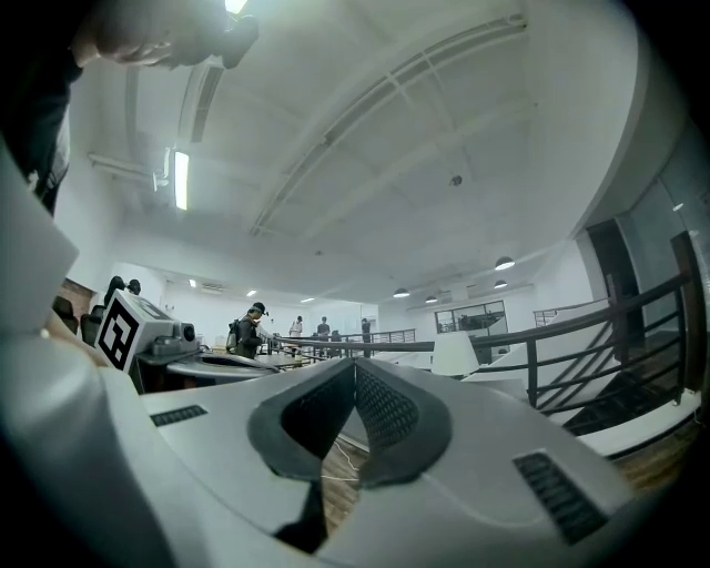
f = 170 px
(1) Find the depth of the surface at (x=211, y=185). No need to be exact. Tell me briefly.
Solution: The camera is 2.3m from the surface at (x=211, y=185).
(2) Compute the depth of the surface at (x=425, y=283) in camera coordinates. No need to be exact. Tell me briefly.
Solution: 6.4m or so.
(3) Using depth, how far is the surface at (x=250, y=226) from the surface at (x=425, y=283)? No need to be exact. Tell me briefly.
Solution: 6.1m
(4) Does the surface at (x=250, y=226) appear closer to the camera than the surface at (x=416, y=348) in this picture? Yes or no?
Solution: No.
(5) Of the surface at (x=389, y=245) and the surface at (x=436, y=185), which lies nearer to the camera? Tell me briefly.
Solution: The surface at (x=436, y=185) is closest.
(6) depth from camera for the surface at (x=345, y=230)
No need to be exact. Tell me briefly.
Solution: Somewhere near 4.1m.
